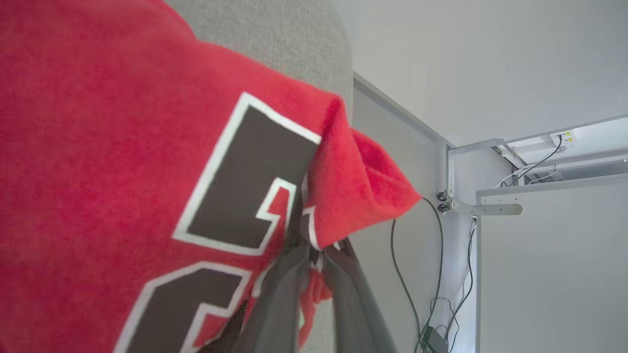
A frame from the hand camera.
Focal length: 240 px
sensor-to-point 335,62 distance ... 219 mm
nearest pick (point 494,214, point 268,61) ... point 268,61
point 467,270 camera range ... 988 mm
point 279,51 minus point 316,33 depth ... -33 mm
